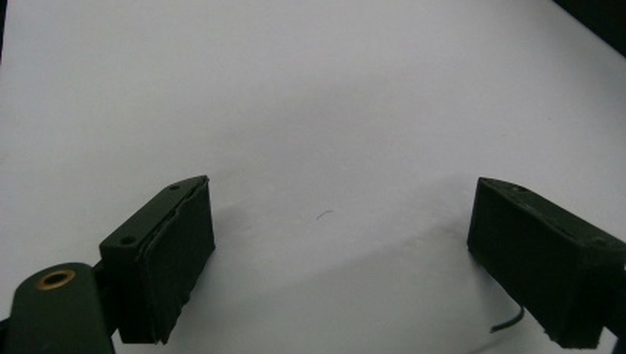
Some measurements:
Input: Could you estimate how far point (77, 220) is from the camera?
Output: roughly 10.7 centimetres
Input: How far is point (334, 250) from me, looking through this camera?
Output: roughly 10.2 centimetres
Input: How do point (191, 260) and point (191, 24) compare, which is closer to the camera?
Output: point (191, 260)
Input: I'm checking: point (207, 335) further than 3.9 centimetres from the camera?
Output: yes
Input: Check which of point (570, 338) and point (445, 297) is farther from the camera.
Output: point (445, 297)
